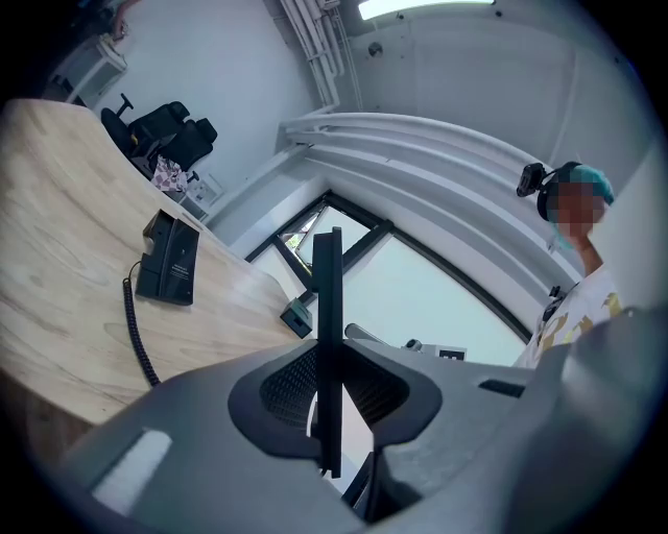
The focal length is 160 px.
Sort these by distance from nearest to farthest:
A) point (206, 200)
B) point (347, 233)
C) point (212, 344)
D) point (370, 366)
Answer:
point (370, 366) < point (212, 344) < point (347, 233) < point (206, 200)

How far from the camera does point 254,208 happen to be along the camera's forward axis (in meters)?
1.784

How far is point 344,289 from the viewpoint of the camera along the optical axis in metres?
1.328

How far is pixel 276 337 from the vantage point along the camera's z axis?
52.5 cm

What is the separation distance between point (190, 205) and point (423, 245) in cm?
300.1

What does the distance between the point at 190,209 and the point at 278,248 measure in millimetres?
1638

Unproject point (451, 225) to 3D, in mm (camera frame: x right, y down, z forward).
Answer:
(821, -269, 931)

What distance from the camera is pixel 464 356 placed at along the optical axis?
0.176 meters

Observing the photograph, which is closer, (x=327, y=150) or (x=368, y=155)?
(x=368, y=155)

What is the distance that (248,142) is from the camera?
1.795 meters

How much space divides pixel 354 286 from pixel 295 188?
1267 millimetres

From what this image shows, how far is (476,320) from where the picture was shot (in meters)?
0.902

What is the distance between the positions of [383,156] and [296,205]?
1.077 metres

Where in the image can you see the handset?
(158,257)

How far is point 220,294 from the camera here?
1.399ft

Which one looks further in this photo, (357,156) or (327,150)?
(327,150)

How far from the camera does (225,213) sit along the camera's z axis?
80.57 inches

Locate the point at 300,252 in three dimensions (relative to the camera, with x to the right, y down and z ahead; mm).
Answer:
(-425, -151, 2017)
